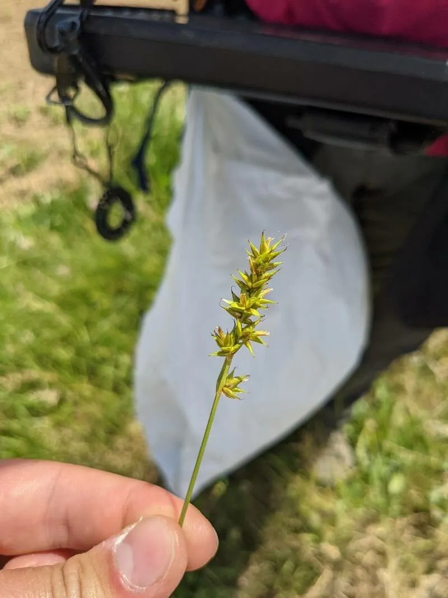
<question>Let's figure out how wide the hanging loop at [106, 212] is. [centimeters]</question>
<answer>about 2.6 cm</answer>
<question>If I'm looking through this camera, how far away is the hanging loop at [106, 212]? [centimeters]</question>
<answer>about 56.4 cm</answer>
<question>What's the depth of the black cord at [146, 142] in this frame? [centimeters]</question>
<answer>about 61.5 cm</answer>
